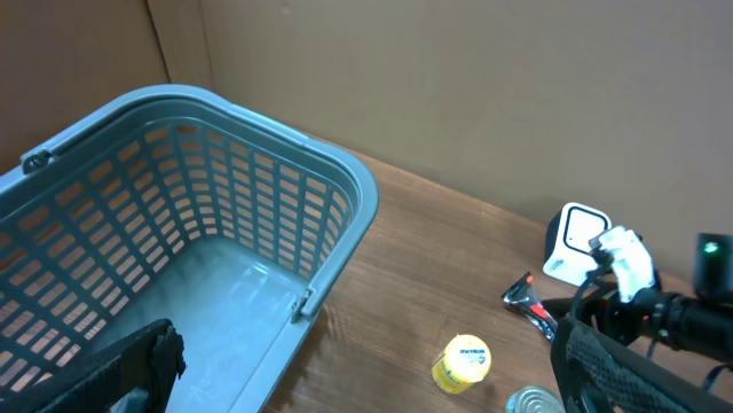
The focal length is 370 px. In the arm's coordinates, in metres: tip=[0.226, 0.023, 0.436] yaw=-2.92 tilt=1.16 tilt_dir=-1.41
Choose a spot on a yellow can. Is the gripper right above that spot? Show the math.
Yellow can: at (462, 365)
Where the gripper would land: below the picture
Gap right in the picture ≈ 0.175 m
Gap up in the picture ≈ 0.110 m
Picture right, in the arm's axes = (cos(yaw), sin(yaw)) = (cos(-2.92), sin(-2.92)) = (-0.976, -0.220)
Picture up, in the arm's axes = (-sin(yaw), cos(yaw)) = (0.220, -0.976)
Move = gap right * picture right + gap up * picture up = 0.175 * (-0.976, -0.220) + 0.110 * (0.220, -0.976) = (-0.147, -0.146) m
Target = tip + move = (0.226, 0.023) + (-0.147, -0.146) = (0.079, -0.123) m
Distance to move = sqrt((-0.147)^2 + (-0.146)^2) = 0.207 m
Lined up (within 0.02 m)? 0.207 >= 0.02, so no
